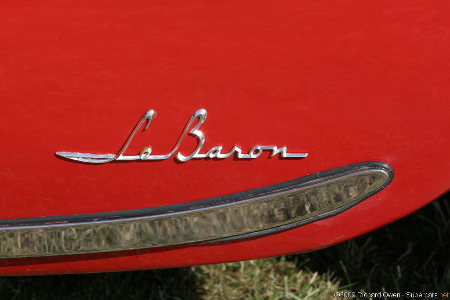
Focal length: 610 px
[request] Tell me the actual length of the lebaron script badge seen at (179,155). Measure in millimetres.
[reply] 210 millimetres
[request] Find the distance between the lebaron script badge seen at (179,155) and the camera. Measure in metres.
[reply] 0.506 metres
